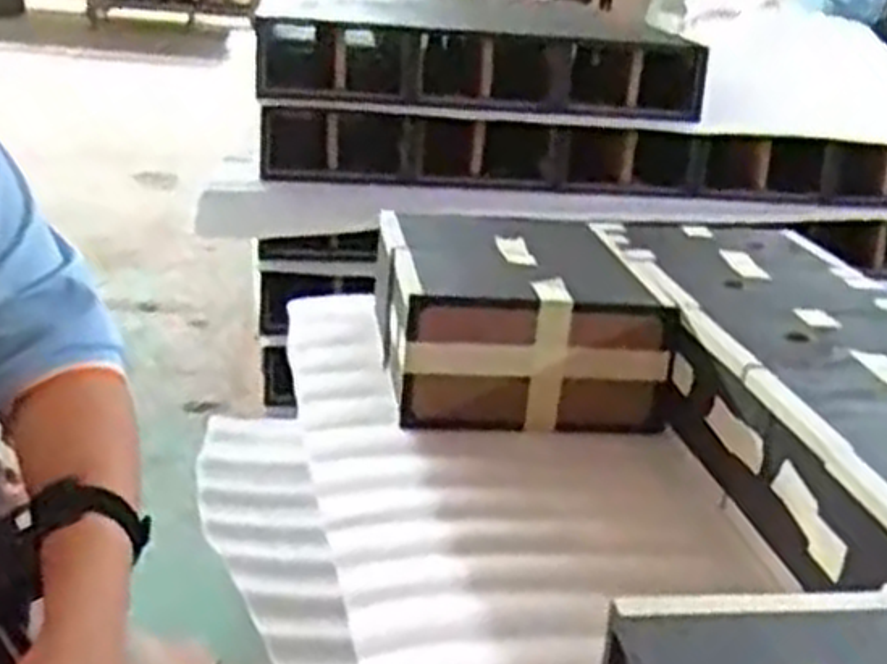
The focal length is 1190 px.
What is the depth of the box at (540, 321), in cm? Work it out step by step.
Endpoints: (377, 321), (669, 321)
Physical span ≈ 26.0 cm
Span in the image = 669 − 377 = 292 px
Distance from the camera = focal length × physical span ÷ span in the image = 1190 × 26.0 ÷ 292 = 106.0 cm
